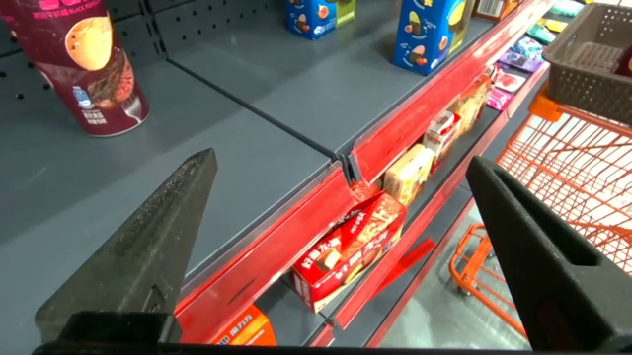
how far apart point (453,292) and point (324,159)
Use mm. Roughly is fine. 1002 mm.
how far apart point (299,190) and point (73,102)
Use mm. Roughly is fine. 210 mm.
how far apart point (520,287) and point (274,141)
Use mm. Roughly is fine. 242 mm.
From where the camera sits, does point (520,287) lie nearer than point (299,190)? Yes.
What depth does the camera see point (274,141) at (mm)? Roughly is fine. 304 mm.
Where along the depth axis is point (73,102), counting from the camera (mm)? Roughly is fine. 280 mm.
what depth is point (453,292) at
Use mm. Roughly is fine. 1087 mm.
